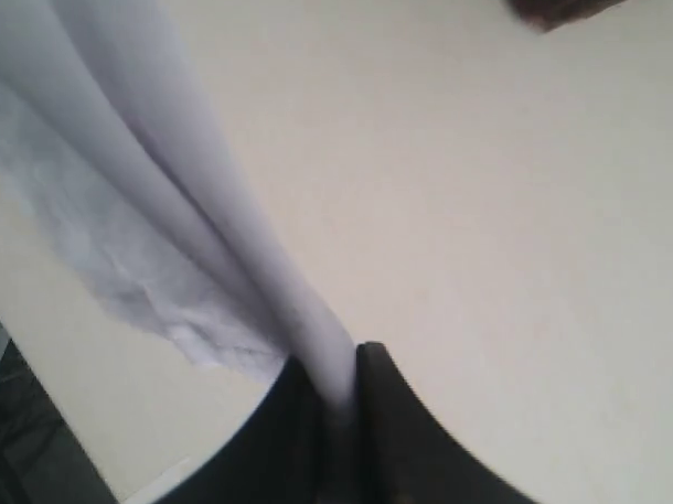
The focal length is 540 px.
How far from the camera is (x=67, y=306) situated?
0.320 metres

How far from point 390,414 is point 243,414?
28.6 cm

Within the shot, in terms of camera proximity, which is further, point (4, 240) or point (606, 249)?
point (606, 249)

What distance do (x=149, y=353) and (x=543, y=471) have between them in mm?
311

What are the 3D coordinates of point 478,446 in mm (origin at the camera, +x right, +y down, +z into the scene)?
(106, 145, 415)

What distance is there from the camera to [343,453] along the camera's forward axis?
3.98 inches

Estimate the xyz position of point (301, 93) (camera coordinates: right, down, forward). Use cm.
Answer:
(-2.5, -11.3, 38.3)

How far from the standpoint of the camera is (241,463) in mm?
73

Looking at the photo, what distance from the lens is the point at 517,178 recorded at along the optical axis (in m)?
0.448

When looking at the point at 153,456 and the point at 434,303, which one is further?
the point at 434,303

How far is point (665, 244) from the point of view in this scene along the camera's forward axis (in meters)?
0.503

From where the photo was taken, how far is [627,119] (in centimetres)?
50.0

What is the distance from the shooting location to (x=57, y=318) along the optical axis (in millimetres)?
318

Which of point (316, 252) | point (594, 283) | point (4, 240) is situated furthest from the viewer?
point (594, 283)

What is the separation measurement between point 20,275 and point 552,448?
39.7 centimetres

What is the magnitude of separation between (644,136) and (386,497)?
1.769 feet

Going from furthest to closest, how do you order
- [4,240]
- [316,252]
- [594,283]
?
[594,283]
[316,252]
[4,240]

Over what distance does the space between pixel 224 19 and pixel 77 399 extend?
0.846 feet

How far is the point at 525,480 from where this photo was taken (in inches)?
16.84

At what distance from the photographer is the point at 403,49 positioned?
0.417 m

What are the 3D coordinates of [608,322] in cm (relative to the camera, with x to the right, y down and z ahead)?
(23.2, 6.0, 47.0)

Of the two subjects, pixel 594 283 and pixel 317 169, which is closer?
pixel 317 169

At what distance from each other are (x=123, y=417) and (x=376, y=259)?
7.61 inches
